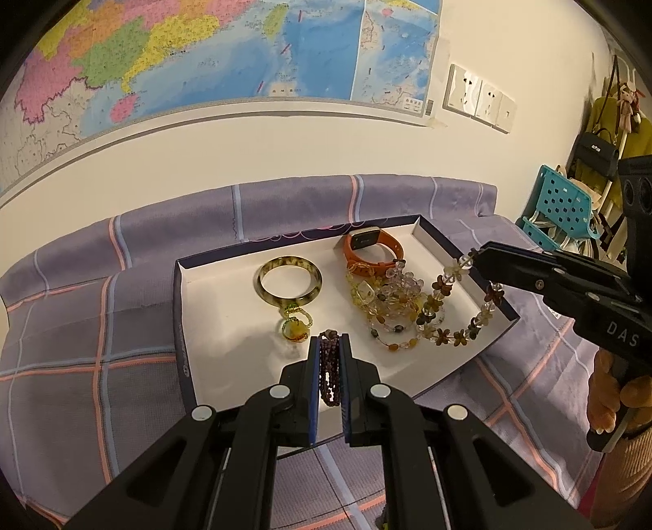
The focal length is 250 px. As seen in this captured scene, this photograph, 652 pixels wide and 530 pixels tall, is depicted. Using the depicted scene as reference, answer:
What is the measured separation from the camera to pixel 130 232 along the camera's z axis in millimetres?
235

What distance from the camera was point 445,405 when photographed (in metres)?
0.169

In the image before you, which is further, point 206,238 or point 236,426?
point 206,238

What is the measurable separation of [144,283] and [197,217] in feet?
0.349

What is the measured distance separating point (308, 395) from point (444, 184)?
46.1cm

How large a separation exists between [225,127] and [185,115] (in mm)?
52

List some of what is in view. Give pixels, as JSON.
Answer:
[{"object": "purple bead bracelet", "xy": [329, 367]}, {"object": "brown flower-bead necklace", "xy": [457, 334]}, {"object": "teal basket", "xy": [558, 208]}, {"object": "map", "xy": [204, 61]}, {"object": "green-brown bangle", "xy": [290, 285]}, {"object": "purple checked cloth", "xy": [82, 318]}]

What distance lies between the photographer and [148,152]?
0.678 ft

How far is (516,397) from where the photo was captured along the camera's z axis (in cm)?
17.1

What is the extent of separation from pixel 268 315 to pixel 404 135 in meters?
0.334

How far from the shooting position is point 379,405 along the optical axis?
0.073 meters

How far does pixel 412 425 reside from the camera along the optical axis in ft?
0.200

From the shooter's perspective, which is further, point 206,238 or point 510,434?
point 206,238

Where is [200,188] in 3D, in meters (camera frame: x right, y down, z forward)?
(-0.159, -0.117, 0.271)

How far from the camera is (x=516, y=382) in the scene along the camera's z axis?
181 mm

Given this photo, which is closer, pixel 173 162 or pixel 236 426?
pixel 236 426

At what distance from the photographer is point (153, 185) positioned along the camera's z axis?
23.7 centimetres

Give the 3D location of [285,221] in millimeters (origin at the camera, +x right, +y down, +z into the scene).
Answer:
(-55, -81, 328)
